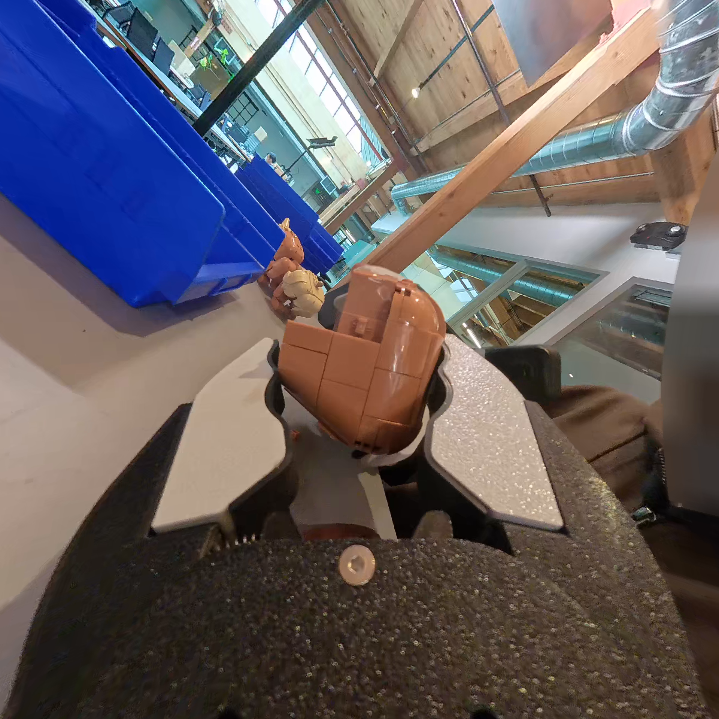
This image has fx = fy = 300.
Operator: The grey table at pixel (78, 408) or the brown sleeve at pixel (607, 428), which one's closer?
Robot: The grey table is closer.
Operator: which is deeper the brown lego head model at pixel (361, 373) or the blue bin at pixel (117, 187)
Robot: It would be the blue bin.
Operator: What's the depth to the surface at (86, 63)?
Robot: 16.4 centimeters, roughly.
Operator: Depth estimate for the surface at (617, 704), please.
Robot: Roughly 3.7 centimeters from the viewpoint.
Operator: what depth is the surface at (399, 427) at
Robot: It's about 10.2 centimeters away.
